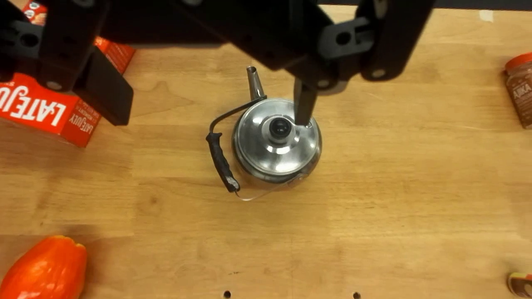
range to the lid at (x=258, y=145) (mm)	348
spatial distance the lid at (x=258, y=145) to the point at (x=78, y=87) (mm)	235
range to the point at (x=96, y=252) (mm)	380
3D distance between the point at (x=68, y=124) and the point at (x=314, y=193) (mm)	322
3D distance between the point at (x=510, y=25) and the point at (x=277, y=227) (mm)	519
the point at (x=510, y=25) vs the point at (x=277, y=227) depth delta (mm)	120
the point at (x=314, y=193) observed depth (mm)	413
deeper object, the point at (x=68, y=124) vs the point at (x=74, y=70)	point at (x=68, y=124)
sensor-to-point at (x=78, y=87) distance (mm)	125
